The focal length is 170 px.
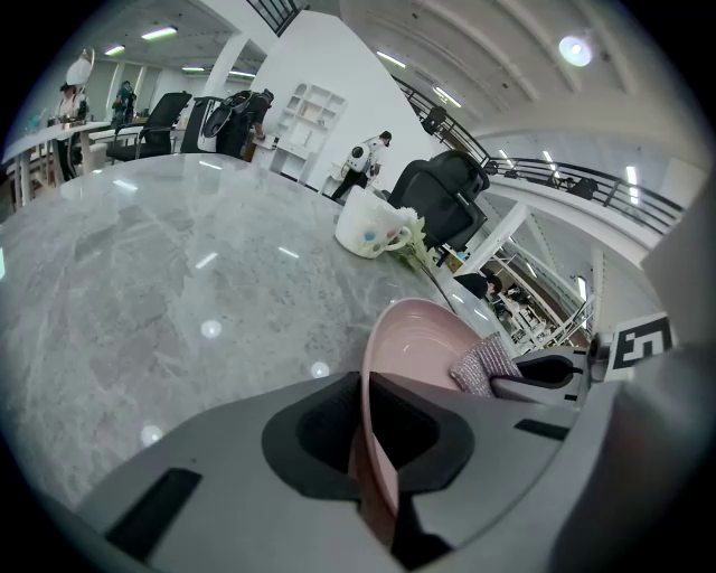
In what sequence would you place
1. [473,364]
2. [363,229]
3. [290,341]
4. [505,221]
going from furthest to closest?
1. [505,221]
2. [363,229]
3. [473,364]
4. [290,341]

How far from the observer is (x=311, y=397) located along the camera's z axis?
7.1cm

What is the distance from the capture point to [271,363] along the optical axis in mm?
94

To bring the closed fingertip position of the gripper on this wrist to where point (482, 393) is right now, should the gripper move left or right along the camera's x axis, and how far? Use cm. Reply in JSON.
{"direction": "right", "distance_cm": 13.0}

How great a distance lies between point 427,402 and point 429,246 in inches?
37.34

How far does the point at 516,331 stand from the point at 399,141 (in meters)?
4.04

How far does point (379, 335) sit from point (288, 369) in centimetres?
7.6

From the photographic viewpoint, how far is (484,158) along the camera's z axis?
3396mm

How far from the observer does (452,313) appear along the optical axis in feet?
0.67

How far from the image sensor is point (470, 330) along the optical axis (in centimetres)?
20.6

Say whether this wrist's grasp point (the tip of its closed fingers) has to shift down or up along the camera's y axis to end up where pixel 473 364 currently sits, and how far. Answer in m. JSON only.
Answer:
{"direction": "down", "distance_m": 0.033}

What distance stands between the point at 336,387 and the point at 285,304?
7.9 cm

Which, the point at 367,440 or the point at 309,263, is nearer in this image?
the point at 367,440

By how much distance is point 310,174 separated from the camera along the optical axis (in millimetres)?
2803

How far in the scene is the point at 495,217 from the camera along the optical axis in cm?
377.8

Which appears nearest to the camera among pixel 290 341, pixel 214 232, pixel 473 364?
pixel 290 341

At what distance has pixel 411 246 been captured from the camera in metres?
0.35

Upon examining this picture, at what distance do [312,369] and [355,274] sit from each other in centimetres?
14.3

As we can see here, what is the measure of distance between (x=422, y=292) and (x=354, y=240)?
162 mm

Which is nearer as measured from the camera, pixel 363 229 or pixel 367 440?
pixel 367 440

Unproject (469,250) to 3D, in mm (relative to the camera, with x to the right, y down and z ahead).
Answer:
(3201, -1206, 4461)

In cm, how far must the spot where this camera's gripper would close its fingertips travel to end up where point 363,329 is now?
5.2

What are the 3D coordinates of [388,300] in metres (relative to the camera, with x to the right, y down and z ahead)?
(0.036, 0.013, 0.224)

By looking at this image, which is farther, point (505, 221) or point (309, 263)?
point (505, 221)

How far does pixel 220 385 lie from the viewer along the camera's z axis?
0.07m

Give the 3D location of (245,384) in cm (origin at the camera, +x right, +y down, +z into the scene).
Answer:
(-6.5, 5.3, 7.7)

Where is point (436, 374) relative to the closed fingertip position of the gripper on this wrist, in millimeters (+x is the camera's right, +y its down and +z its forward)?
(70, 34, 47)
